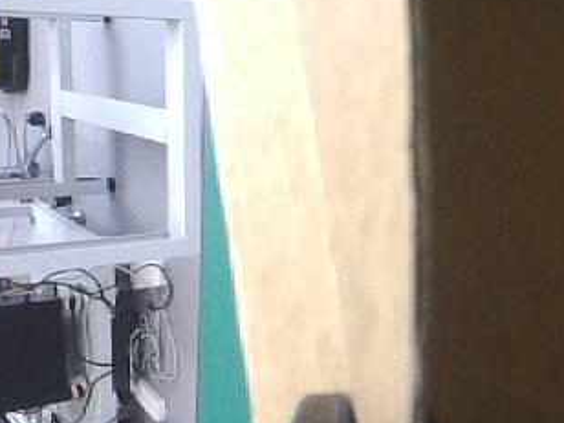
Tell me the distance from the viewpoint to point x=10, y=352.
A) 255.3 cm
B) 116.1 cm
A
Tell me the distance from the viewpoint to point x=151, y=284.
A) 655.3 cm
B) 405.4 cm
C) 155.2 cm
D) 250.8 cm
D
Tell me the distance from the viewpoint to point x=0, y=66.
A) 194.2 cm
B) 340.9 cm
B
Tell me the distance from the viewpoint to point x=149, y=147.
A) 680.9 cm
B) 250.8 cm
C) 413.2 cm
B
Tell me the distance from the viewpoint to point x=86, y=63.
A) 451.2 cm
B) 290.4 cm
B
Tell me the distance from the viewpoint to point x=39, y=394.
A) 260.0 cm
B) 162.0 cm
A
